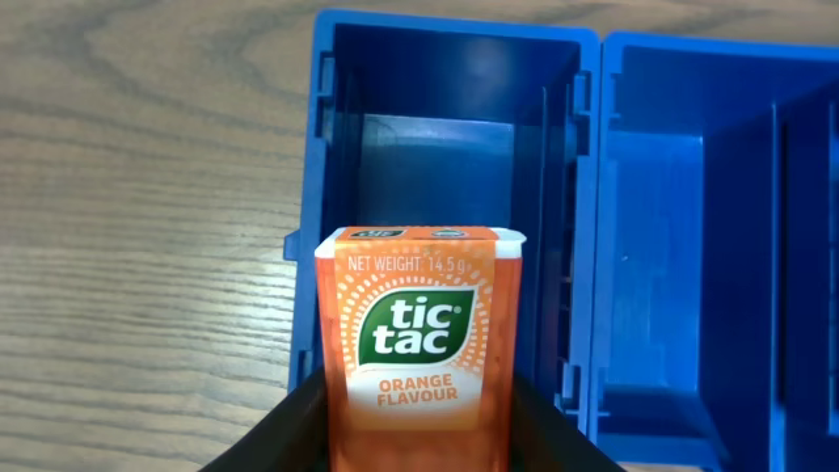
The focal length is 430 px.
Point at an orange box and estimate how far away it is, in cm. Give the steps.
Pixel: (417, 282)
Endpoints: (324, 349), (513, 349)
Span in the image = 513 - 324 = 189 px
Actual span ~ 3.4 cm
Depth = focal length * actual span / span in the image = 430 * 3.4 / 189 = 7.7 cm
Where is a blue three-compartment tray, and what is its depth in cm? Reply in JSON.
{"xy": [639, 146], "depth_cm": 22.5}
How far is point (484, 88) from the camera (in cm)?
18.4
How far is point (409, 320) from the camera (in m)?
0.074
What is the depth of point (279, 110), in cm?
22.8
